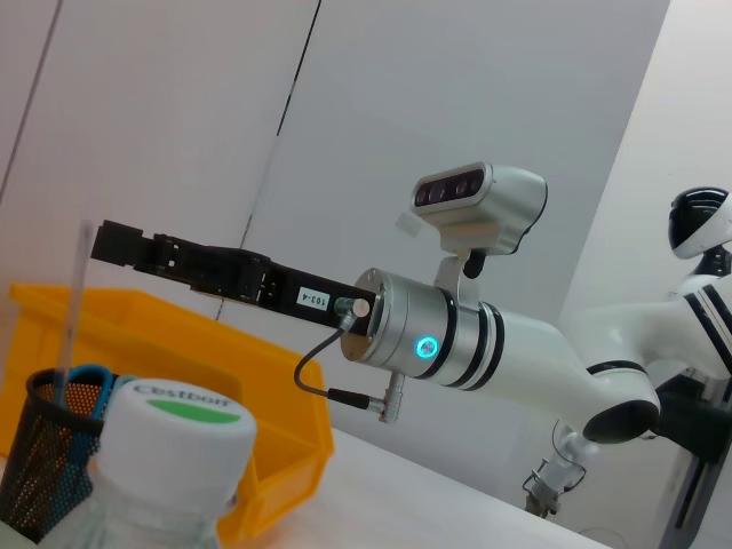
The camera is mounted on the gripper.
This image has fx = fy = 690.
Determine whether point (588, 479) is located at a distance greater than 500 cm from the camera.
no
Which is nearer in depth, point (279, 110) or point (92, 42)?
point (92, 42)
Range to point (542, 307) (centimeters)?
81.5
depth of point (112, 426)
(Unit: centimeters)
14.5
